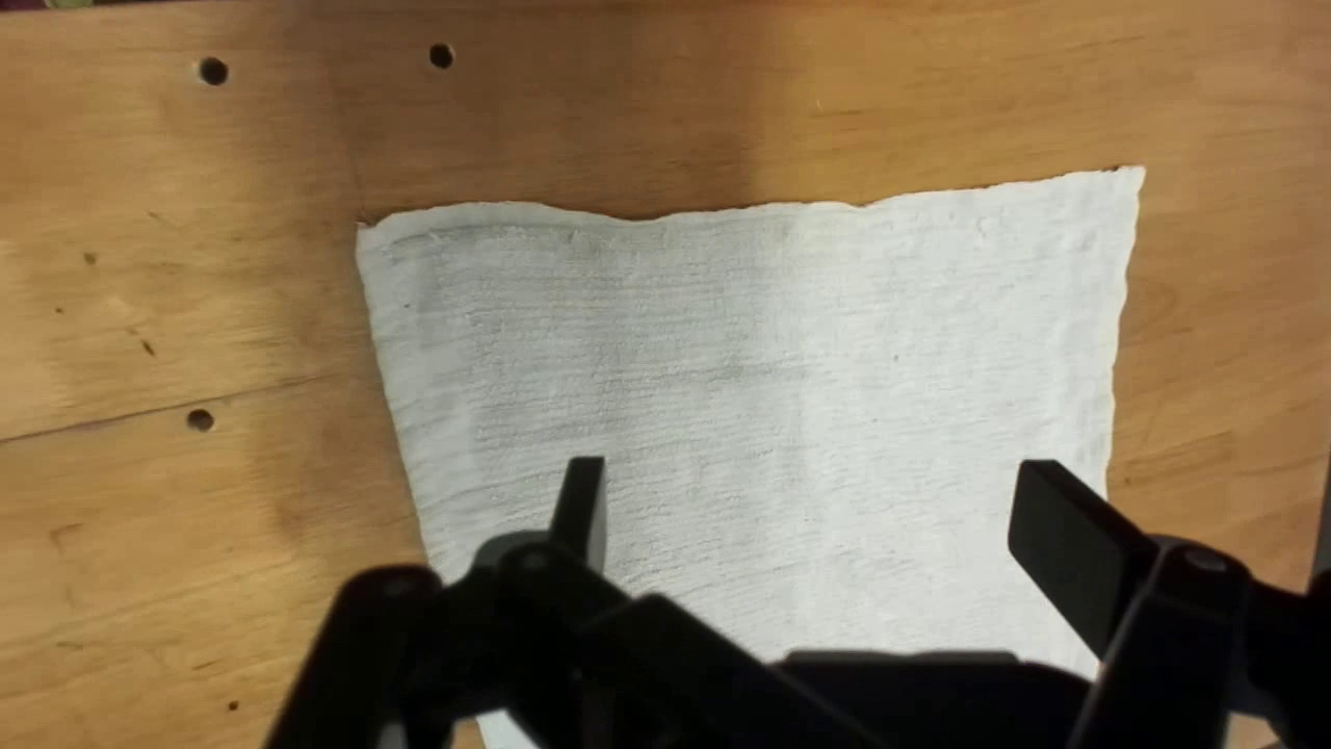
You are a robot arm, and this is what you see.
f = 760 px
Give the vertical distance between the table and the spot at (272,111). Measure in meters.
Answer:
0.000
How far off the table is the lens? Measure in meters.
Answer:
0.336
